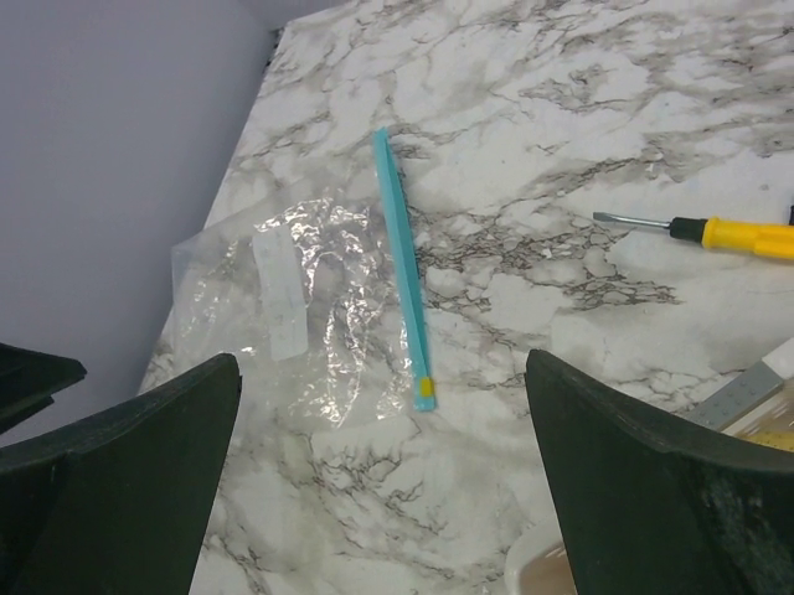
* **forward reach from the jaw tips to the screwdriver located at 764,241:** 109mm
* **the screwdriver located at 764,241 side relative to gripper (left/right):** right
